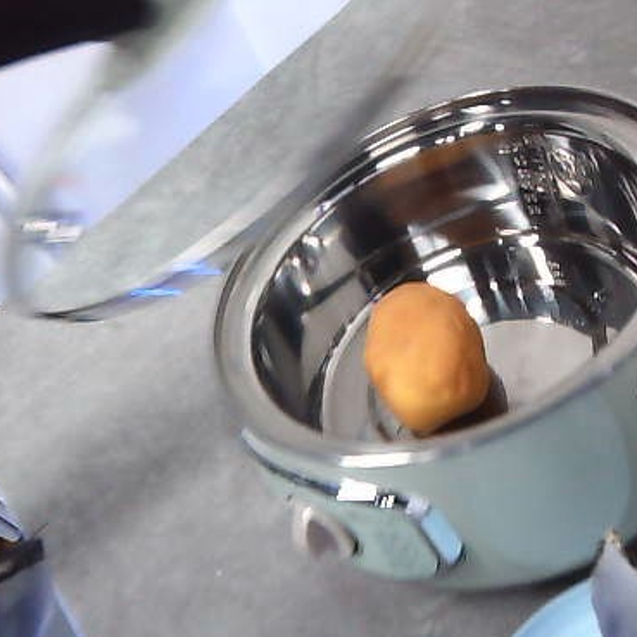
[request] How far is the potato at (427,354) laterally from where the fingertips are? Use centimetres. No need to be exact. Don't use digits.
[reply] right five centimetres
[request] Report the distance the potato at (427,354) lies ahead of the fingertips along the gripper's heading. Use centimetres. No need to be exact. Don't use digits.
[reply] twenty-five centimetres
